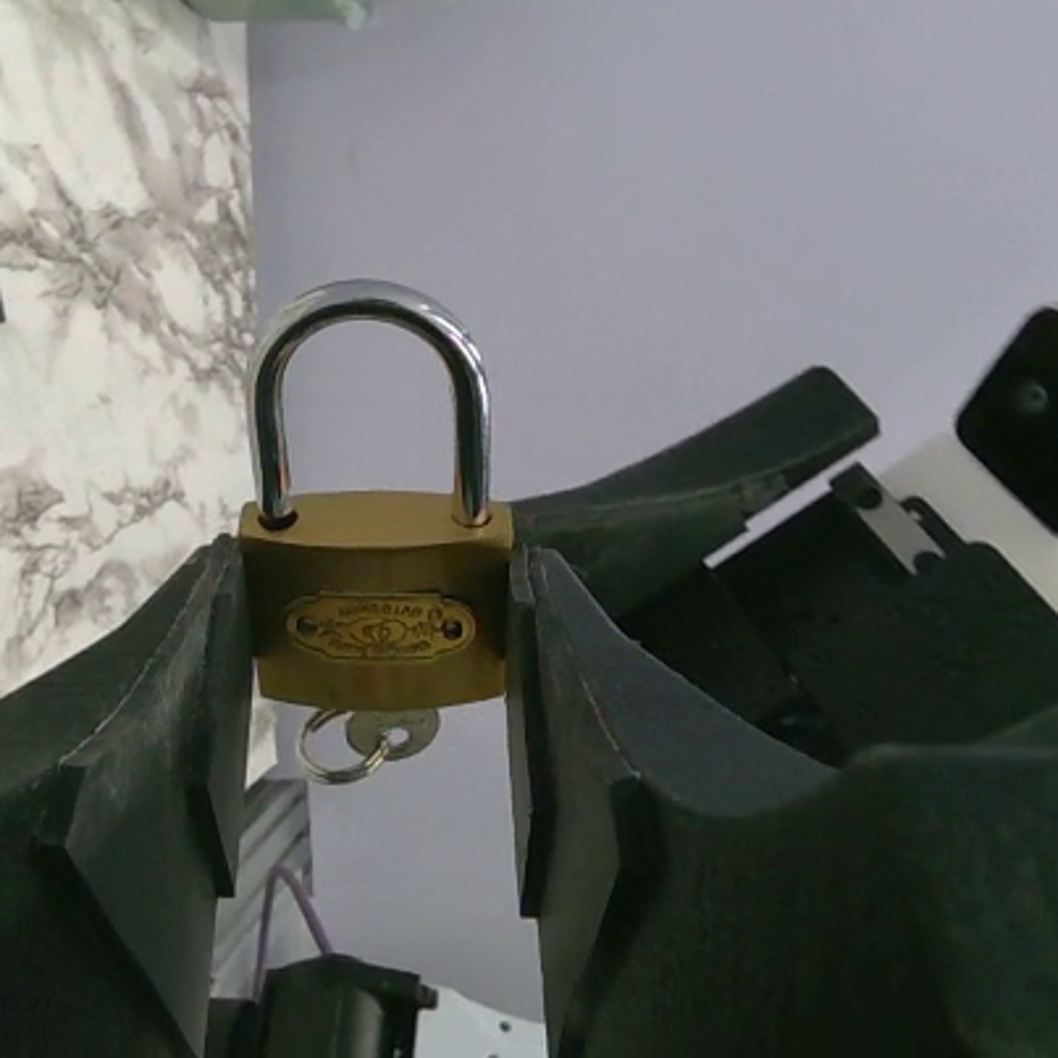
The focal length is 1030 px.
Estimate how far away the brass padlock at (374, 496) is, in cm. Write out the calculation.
Physical size ≈ 3.0 cm
Opposite edges: (258, 496), (486, 496)
Size in the image = 486 − 258 = 228 px
Depth = focal length × physical size ÷ size in the image = 1030 × 3.0 ÷ 228 = 13.6 cm
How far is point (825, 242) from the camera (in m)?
0.747
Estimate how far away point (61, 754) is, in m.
0.075
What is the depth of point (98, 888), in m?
0.070
